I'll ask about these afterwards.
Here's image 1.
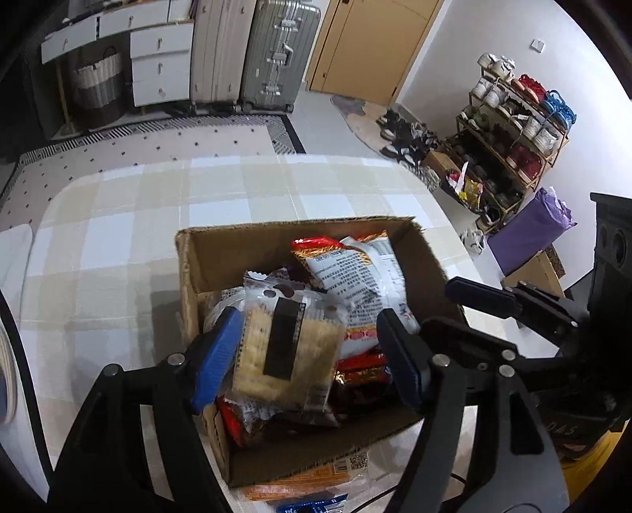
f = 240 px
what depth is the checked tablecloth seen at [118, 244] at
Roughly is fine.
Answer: The checked tablecloth seen at [118, 244] sits about 23 centimetres away.
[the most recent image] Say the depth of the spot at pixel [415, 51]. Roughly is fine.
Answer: It's about 162 centimetres away.
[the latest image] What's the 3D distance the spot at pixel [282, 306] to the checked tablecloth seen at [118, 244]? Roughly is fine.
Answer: About 23 centimetres.
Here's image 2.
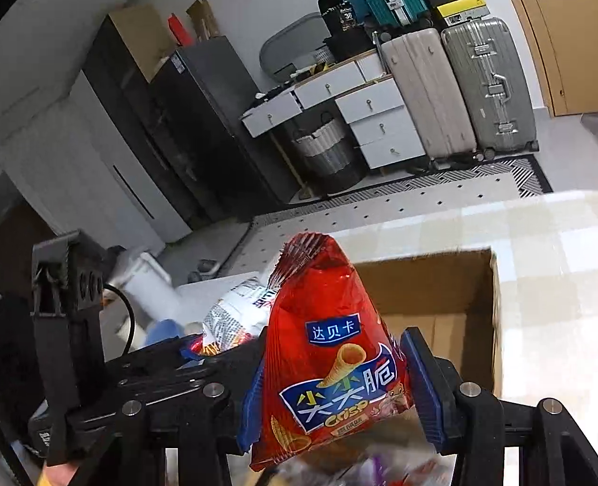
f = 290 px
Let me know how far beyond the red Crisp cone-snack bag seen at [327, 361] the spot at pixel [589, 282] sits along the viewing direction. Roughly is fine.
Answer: Roughly 12 centimetres farther from the camera.
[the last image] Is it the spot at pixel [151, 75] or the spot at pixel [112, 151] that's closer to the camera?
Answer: Pretty sure it's the spot at pixel [151, 75].
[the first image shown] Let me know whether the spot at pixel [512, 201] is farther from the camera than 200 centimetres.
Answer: No
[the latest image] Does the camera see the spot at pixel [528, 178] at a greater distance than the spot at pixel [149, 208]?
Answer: No
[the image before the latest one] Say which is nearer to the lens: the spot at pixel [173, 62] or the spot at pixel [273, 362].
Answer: The spot at pixel [273, 362], I think.
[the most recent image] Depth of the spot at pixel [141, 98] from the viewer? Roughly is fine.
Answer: 209 centimetres or so.
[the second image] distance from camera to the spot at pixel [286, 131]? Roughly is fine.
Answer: 198 centimetres, roughly.
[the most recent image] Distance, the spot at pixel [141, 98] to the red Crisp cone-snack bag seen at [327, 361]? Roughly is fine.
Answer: Straight line: 281 centimetres.
